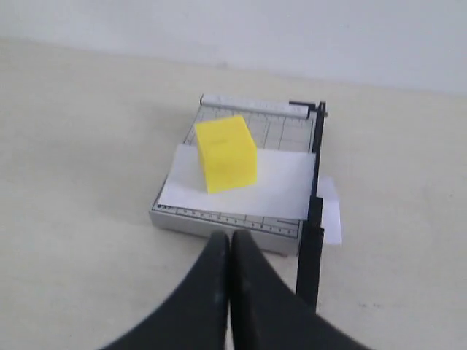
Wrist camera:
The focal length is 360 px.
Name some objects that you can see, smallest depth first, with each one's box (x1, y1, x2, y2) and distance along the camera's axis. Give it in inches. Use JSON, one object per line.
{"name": "black bar", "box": [296, 198, 324, 312], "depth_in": 13.7}
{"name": "yellow cube", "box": [195, 115, 257, 193], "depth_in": 15.8}
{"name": "white paper", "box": [158, 144, 314, 219], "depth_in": 17.2}
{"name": "black bar", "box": [311, 103, 325, 198], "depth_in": 18.7}
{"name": "white paper", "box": [317, 176, 342, 244], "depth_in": 18.9}

